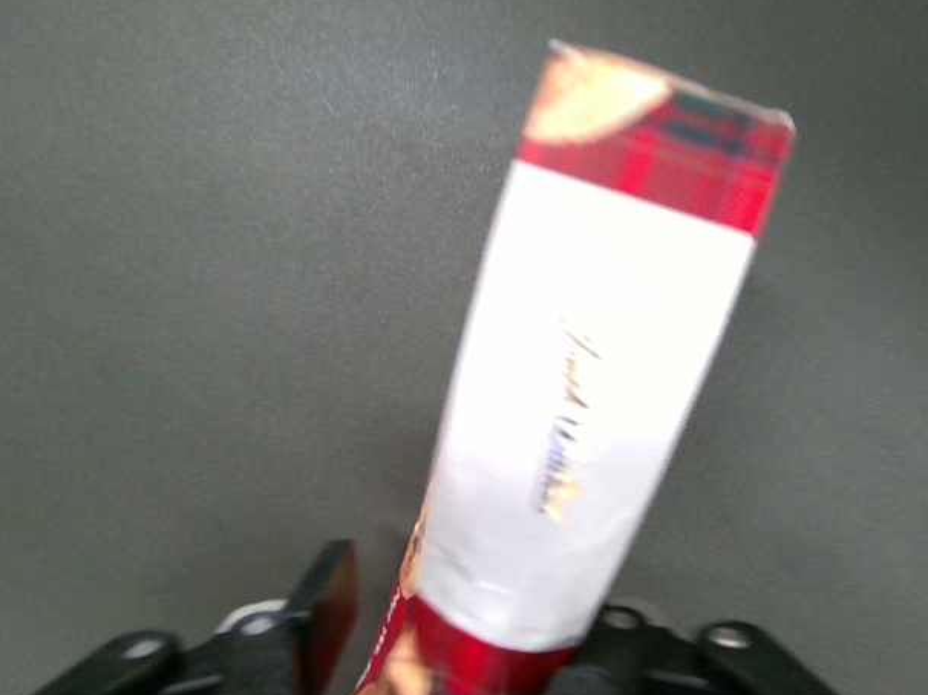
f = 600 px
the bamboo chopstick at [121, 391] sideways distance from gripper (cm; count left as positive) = Can't see any bamboo chopstick.
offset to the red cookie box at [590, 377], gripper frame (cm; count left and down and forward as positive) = [-2.7, -6.2, -6.3]
